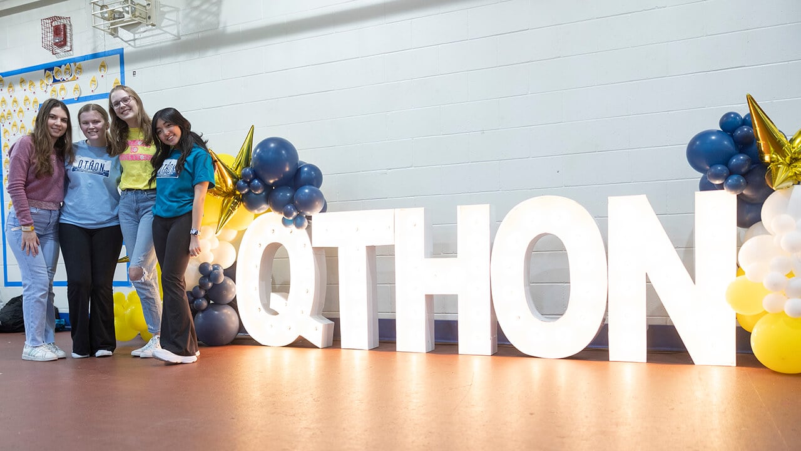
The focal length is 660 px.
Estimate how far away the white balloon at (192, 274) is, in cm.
361.9
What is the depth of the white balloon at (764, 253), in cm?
254.7
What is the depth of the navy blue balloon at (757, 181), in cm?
270.5
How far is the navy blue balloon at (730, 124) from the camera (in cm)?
274.6
